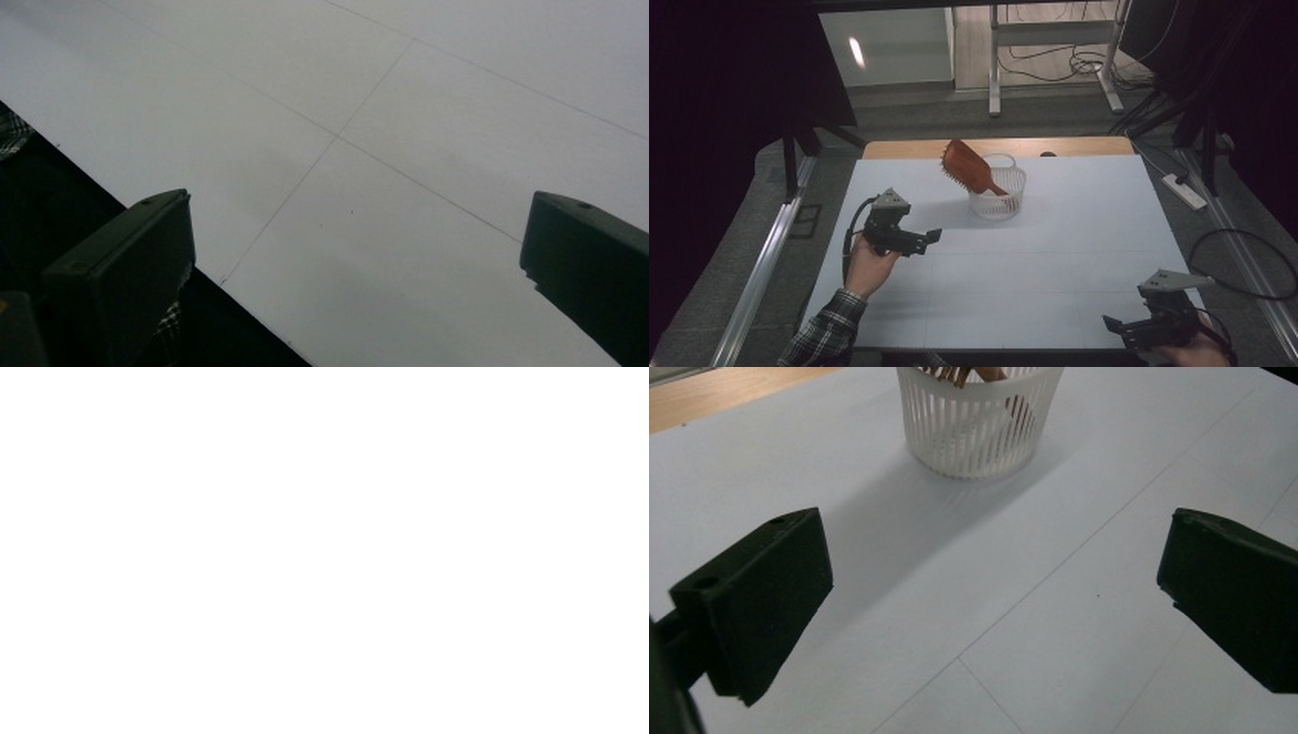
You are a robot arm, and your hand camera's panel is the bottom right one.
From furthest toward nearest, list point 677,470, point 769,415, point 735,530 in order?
point 769,415, point 677,470, point 735,530

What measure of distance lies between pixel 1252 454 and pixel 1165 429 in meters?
0.09

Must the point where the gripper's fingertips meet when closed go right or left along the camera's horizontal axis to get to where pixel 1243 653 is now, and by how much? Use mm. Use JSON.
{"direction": "right", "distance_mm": 52}

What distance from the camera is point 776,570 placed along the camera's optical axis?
2.66 inches

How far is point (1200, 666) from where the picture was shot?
0.22 meters

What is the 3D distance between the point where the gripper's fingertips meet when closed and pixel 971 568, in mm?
134

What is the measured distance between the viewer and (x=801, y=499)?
25.5 cm

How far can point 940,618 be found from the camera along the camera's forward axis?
218mm

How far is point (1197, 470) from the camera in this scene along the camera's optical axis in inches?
12.65

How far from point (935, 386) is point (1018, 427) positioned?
7.0 centimetres

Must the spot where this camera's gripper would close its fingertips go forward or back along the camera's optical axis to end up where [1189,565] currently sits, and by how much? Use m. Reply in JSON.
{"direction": "back", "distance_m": 0.027}

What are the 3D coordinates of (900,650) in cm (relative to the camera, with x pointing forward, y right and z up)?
(20.6, -4.5, -6.2)

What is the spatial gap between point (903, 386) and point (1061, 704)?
0.766 feet

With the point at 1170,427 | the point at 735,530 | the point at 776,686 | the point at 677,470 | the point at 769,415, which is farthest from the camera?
the point at 1170,427

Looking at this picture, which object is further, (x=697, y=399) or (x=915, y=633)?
(x=697, y=399)

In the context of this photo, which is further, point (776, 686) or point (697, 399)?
point (697, 399)

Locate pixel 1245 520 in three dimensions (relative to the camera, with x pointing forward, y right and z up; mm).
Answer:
(294, 242, 27)

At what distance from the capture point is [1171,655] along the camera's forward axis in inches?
8.73

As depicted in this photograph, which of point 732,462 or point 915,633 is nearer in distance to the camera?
point 915,633

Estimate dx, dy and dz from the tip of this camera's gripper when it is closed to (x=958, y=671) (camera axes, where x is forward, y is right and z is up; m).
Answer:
(0.095, -0.014, -0.079)

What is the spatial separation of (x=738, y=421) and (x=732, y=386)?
8.4cm

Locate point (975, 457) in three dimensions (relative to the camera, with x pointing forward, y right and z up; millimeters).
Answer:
(255, 2, 71)

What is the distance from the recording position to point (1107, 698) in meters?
0.20

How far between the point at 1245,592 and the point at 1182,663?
0.18m

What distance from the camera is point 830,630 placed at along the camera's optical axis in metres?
0.21

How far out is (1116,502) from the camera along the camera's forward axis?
28.8 centimetres

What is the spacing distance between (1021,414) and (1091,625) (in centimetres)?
15.5
